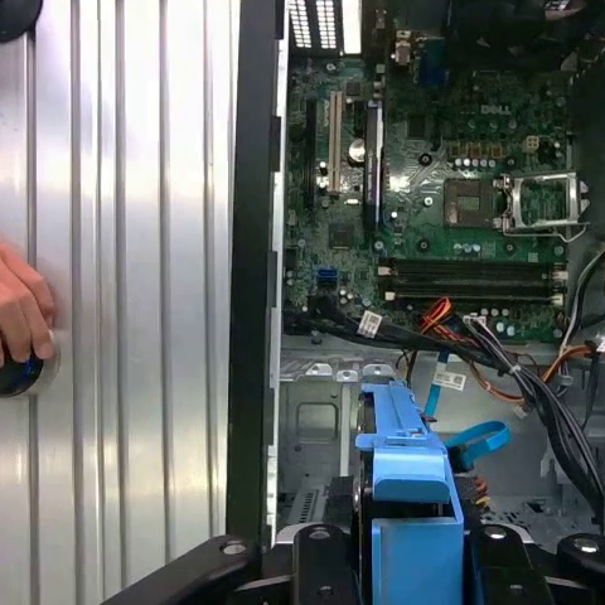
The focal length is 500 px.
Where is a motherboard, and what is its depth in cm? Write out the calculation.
Position in the image: (407, 151)
Opposite edges: (420, 312), (434, 39)
Apparent size = √((434 − 420)² + (312 − 39)²) = 273 px
True size ≈ 22.5 cm
Depth = focal length × true size ÷ apparent size = 500 × 22.5 ÷ 273 = 41.2 cm
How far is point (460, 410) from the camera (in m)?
0.448
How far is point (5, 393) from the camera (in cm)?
42.0
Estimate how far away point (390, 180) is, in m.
0.434
